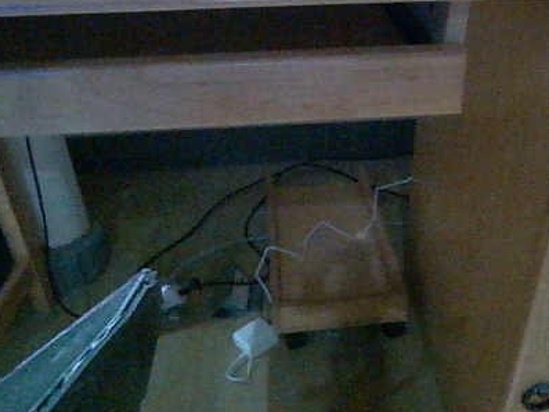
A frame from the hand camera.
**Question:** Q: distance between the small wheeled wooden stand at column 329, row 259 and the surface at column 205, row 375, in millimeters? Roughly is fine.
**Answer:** 334

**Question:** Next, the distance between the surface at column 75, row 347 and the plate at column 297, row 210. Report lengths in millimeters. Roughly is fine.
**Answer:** not in this picture

